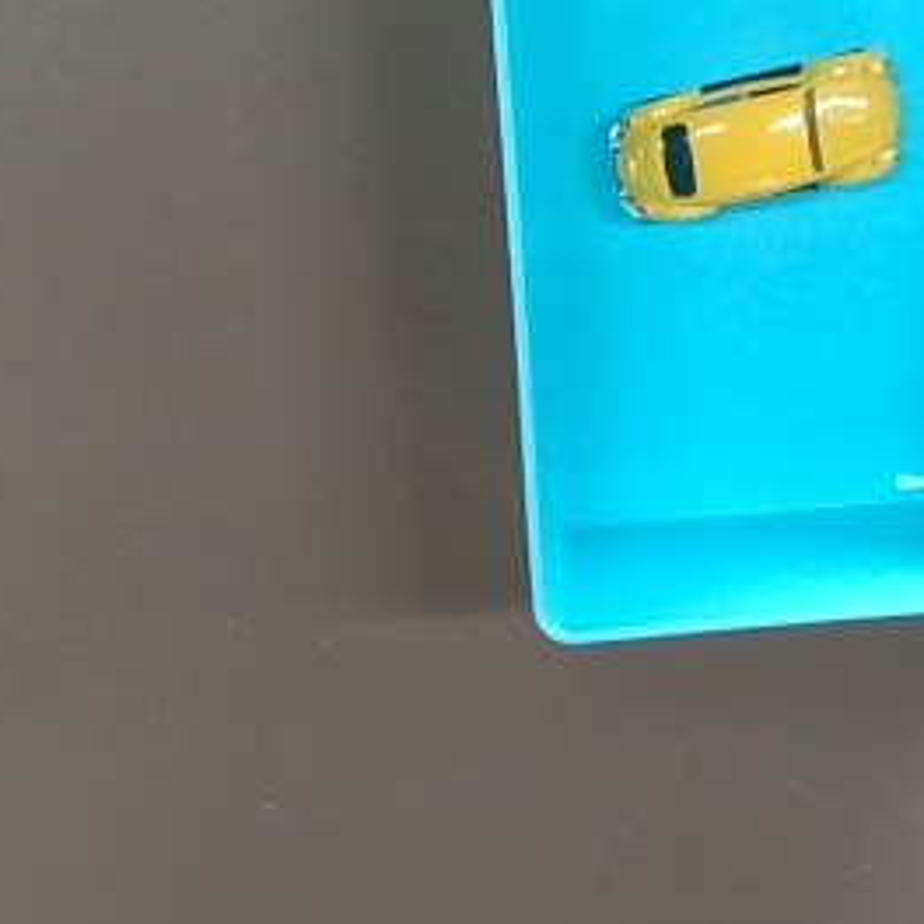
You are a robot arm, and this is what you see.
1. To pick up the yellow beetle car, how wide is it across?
4.3 centimeters
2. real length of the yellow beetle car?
10.5 centimeters
